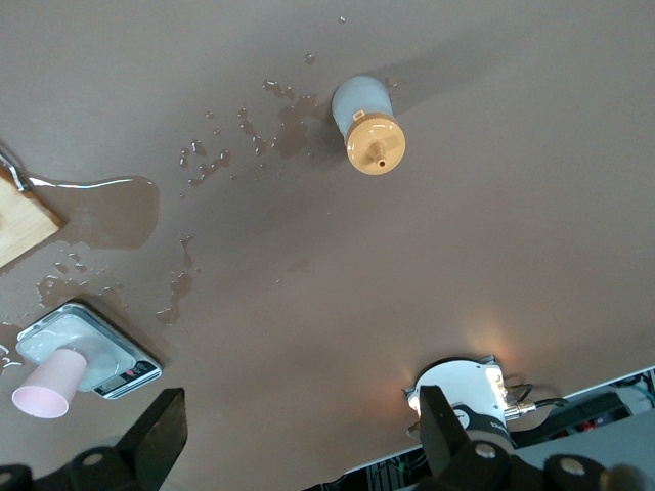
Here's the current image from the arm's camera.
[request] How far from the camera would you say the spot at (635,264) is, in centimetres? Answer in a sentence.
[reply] The spot at (635,264) appears at a camera distance of 64.0 cm.
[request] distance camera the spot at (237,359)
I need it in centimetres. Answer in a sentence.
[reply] The spot at (237,359) sits 72.9 cm from the camera.
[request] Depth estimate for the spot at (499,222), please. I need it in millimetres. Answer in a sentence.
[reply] Seen from the camera, the spot at (499,222) lies at a depth of 589 mm.
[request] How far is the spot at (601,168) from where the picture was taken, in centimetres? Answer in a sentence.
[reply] The z-distance from the camera to the spot at (601,168) is 54.6 cm.
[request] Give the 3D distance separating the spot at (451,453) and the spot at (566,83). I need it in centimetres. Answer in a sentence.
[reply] Measured point to point, the spot at (451,453) and the spot at (566,83) are 52.2 cm apart.
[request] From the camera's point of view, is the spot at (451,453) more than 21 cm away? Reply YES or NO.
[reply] NO
